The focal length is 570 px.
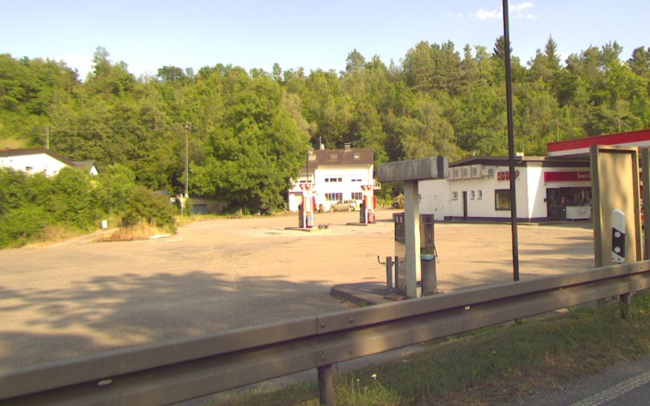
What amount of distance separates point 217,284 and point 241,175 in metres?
53.6

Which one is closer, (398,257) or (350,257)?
(398,257)

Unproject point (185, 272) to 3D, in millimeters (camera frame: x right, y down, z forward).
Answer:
(-3813, 1834, 16125)

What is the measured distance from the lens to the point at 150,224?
38499mm

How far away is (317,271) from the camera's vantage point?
1543 cm

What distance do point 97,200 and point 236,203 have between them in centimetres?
2319

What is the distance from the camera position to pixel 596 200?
735 centimetres

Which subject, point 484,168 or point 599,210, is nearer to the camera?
point 599,210

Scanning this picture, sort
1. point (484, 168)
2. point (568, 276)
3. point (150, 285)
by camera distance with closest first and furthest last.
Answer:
point (568, 276), point (150, 285), point (484, 168)

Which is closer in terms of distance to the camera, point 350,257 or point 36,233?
point 350,257

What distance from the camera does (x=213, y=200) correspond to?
76678mm

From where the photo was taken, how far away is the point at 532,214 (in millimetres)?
36709

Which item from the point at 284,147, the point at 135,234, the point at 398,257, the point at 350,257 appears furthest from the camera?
the point at 284,147

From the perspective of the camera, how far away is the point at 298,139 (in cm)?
7082

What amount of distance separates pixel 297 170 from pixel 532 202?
44938 millimetres

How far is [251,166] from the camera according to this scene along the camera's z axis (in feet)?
223

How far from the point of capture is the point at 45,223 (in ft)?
137

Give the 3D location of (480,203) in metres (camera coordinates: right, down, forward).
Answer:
(11.61, 0.01, 41.66)

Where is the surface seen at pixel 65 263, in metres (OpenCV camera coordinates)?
(-8.54, 1.90, 19.70)

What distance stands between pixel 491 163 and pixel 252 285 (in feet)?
101

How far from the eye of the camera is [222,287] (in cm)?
1325

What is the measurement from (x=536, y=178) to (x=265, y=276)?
1065 inches

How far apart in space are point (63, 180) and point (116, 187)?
49.8ft
